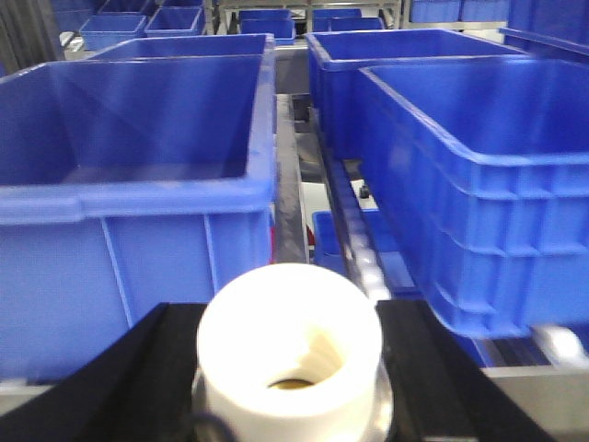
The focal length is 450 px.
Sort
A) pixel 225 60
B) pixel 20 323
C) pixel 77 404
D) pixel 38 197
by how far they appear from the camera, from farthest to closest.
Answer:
pixel 225 60 → pixel 20 323 → pixel 38 197 → pixel 77 404

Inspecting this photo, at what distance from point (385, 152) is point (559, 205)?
25.8 centimetres

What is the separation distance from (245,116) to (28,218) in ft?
1.547

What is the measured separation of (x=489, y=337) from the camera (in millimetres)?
387

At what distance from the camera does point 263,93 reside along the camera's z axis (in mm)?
451

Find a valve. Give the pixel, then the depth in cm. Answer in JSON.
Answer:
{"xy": [287, 354], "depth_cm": 10.2}

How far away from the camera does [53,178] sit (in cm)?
66.1

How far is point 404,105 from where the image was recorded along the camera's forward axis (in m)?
0.470

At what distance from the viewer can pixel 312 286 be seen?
10.1cm

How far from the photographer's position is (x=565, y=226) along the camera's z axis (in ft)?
1.112

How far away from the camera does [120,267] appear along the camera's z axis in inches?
11.87

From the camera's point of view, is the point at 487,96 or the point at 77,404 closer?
the point at 77,404

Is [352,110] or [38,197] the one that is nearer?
[38,197]

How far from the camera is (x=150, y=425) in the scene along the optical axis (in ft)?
0.250

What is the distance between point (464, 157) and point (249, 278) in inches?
10.69

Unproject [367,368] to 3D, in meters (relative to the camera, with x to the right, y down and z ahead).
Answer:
(0.015, 0.030, 0.080)

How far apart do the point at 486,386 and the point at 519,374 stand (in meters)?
0.311

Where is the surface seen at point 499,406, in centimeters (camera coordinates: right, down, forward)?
(3.4, 3.3, 7.1)
